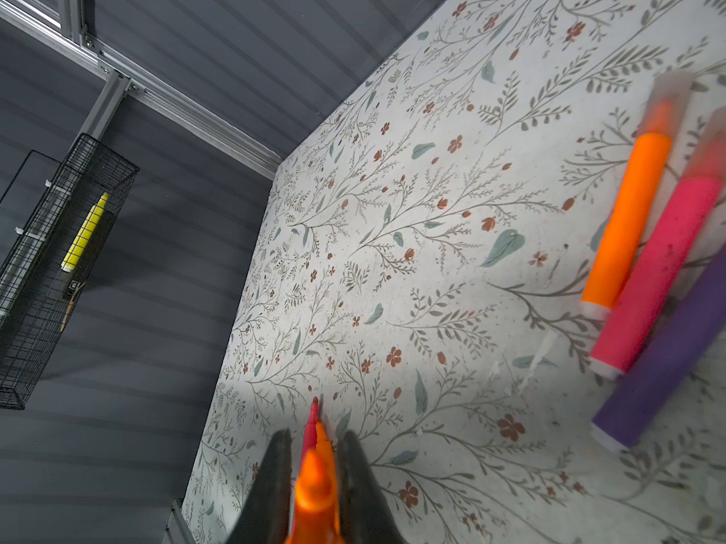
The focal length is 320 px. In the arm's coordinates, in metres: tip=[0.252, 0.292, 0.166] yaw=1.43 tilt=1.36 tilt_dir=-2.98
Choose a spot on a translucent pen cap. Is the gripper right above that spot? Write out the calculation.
Translucent pen cap: at (666, 107)
Going straight down, the gripper lands at: (552, 498)
Gap right in the picture ~ 0.139 m
Gap up in the picture ~ 0.147 m
Picture right, in the arm's axes = (cos(yaw), sin(yaw)) = (cos(1.43), sin(1.43)) = (0.140, 0.990)
Picture up, in the arm's axes = (-sin(yaw), cos(yaw)) = (-0.990, 0.140)
Move = gap right * picture right + gap up * picture up = 0.139 * (0.140, 0.990) + 0.147 * (-0.990, 0.140) = (-0.126, 0.158) m
Target = tip + move = (0.252, 0.292) + (-0.126, 0.158) = (0.126, 0.450) m
Distance to move = sqrt((-0.126)**2 + 0.158**2) = 0.202 m
Lined up (within 0.02 m)? 0.202 >= 0.02, so no
